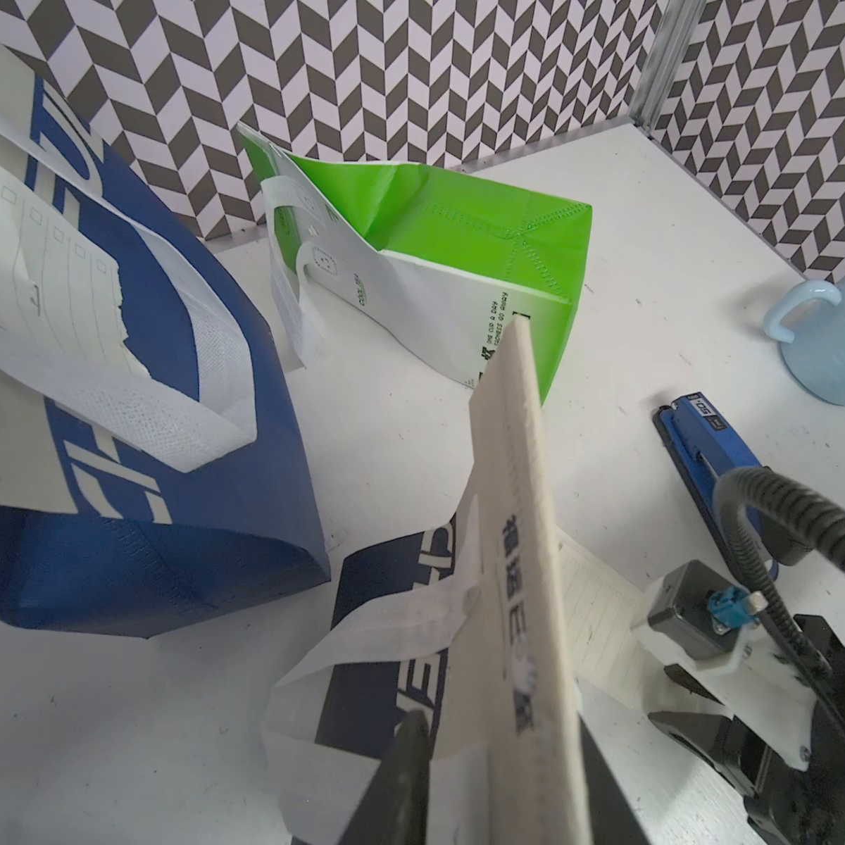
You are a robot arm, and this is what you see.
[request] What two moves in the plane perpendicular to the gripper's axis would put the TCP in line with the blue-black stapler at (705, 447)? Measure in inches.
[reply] right: 7.5 inches, down: 3.1 inches
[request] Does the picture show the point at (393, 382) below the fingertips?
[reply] no
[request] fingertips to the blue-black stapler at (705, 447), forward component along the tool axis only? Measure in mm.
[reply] approx. 279 millimeters
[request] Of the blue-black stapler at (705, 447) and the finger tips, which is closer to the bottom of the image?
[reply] the finger tips
